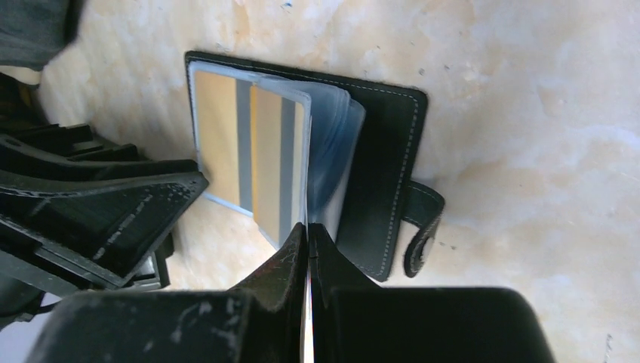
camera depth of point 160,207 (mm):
210
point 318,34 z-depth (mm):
158
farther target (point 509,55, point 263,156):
point 263,156
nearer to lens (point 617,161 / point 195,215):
point 617,161
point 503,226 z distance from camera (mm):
139
